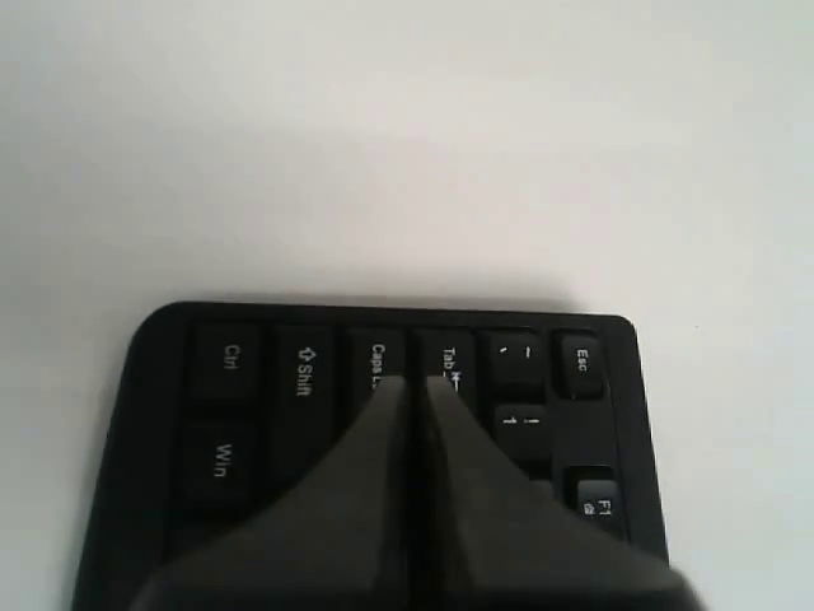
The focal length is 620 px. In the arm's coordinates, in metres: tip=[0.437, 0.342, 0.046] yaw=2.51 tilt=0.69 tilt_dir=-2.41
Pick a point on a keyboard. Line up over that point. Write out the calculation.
Keyboard: at (238, 393)
Where the gripper would land: (371, 464)
Error right in the image ≈ -0.036 m
Error up in the image ≈ 0.016 m
Image right, in the arm's axes = (cos(yaw), sin(yaw)) = (cos(2.51), sin(2.51)) = (-0.807, 0.590)
Image up, in the arm's axes = (-sin(yaw), cos(yaw)) = (-0.590, -0.807)
Move = error right × image right + error up × image up = -0.036 × (-0.807, 0.590) + 0.016 × (-0.590, -0.807) = (0.020, -0.034) m
Target = tip + move = (0.437, 0.342) + (0.020, -0.034) = (0.457, 0.308) m
Length of the move = √(0.020² + (-0.034)²) = 0.039 m
Lined up to begin with (within 0.02 m)? 0.039 ≥ 0.02, so no
